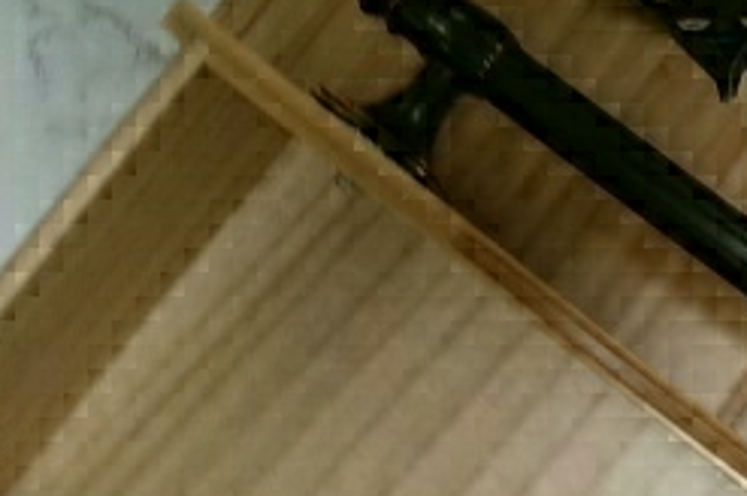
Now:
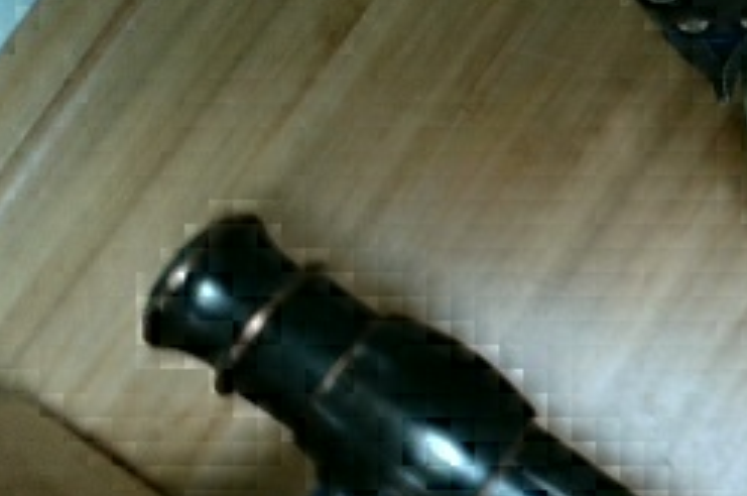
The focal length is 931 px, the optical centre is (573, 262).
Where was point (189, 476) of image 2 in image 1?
hidden
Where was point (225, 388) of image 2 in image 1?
[386, 26]
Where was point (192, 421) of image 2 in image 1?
hidden
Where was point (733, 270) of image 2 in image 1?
[649, 44]
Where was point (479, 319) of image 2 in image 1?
hidden
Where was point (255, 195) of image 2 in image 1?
hidden
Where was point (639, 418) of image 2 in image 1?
hidden
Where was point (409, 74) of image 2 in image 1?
out of view
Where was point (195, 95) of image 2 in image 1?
out of view
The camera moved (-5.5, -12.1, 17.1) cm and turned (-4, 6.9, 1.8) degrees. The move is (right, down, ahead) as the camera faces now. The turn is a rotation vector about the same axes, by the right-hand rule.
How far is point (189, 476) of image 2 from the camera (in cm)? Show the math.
Same point in image 1: hidden, so can't triangulate
Depth by eye: about 20.4 cm
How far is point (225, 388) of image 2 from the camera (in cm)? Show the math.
Same point in image 1: (386, 26)
Lens distortion: small
With the camera's turn undone = (386, 26) rotated by (4, -6.9, -1.8) degrees = (252, -46)
Shift in y = -46 - 388 = -434 px
Pixels from centre = -46 - 262 = -308 px
Depth = (focal length * move down - pixels from centre * move ahead) / shift = (931 * (-12.1) - (-308) * 17.1) / (-434) = (-11265.1 - (-5266.8)) / (-434) = -5998.3 / (-434) = 13.8 cm
